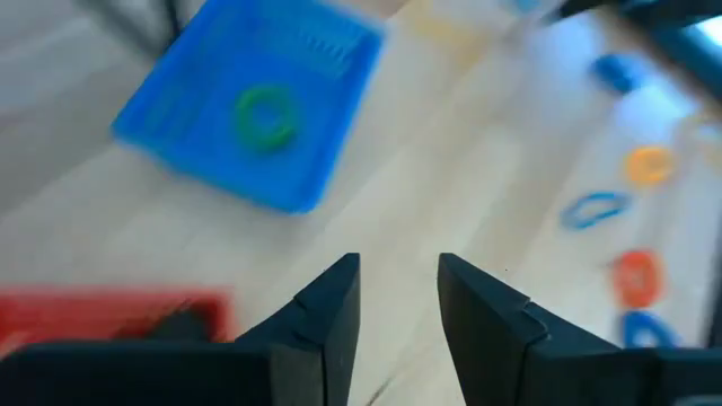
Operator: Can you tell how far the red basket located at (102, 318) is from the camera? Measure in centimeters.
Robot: The camera sees the red basket located at (102, 318) at a depth of 18.1 centimeters.
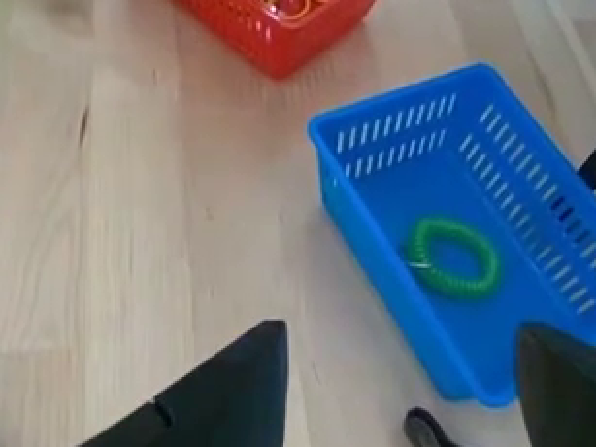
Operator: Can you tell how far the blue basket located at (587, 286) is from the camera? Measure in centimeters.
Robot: The camera sees the blue basket located at (587, 286) at a depth of 30.9 centimeters.
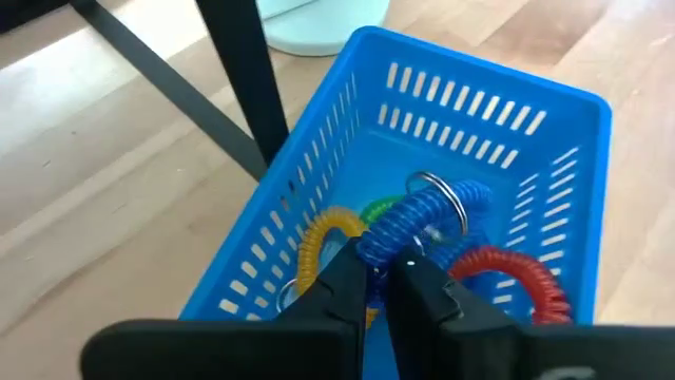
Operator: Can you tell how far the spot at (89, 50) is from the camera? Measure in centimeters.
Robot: The camera sees the spot at (89, 50) at a depth of 22.8 centimeters.
